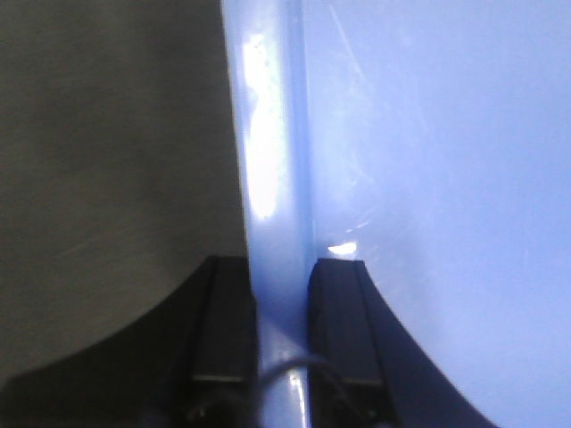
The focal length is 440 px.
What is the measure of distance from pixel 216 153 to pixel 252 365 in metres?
0.231

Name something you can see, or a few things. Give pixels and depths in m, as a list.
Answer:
- mat [108,134]: 0.300 m

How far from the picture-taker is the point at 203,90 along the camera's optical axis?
299mm

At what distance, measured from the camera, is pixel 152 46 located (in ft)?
0.977

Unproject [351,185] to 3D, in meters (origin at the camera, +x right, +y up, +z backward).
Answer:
(0.027, 0.003, -0.155)

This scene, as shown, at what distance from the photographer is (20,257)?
0.294 meters

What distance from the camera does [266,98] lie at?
0.349 feet

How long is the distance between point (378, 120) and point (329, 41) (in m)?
0.031

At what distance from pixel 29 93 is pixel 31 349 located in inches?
6.76

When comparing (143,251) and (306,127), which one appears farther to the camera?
(143,251)

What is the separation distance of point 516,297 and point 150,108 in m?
0.242

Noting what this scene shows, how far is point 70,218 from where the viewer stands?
297mm

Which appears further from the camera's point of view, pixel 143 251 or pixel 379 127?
pixel 143 251

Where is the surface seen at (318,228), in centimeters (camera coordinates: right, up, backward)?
(1.5, -1.2, -15.9)

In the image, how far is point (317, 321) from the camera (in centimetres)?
9.1

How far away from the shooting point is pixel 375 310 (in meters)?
0.091

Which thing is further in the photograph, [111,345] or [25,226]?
[25,226]

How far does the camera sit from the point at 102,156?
11.79 inches
